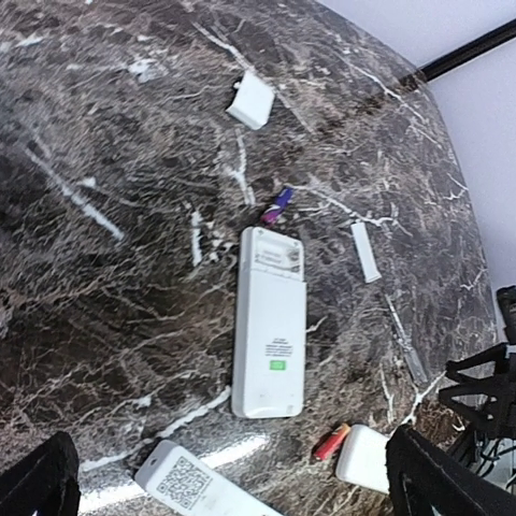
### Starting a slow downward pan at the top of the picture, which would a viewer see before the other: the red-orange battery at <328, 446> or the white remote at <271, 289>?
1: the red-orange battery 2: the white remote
2: the white remote

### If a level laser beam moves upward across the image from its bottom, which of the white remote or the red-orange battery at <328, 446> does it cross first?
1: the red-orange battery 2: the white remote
1: the red-orange battery

